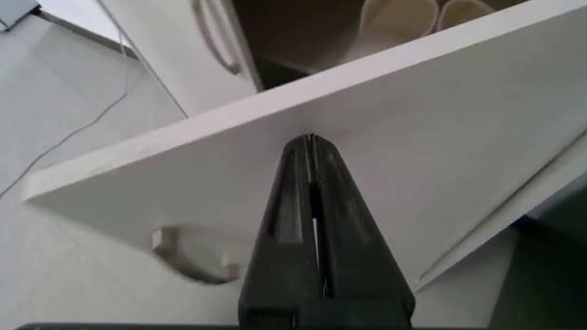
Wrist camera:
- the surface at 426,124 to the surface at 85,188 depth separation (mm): 29
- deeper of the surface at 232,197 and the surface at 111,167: surface at 232,197
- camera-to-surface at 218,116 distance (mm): 176
